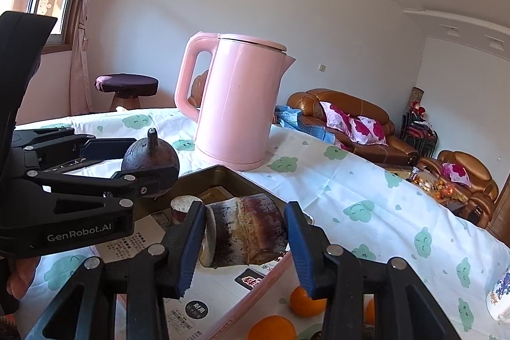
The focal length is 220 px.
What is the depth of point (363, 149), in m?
2.209
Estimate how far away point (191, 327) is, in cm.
13.1
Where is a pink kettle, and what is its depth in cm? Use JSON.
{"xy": [247, 68], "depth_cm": 33.8}
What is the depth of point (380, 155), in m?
2.292
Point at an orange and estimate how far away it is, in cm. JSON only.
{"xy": [272, 337], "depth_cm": 11.4}
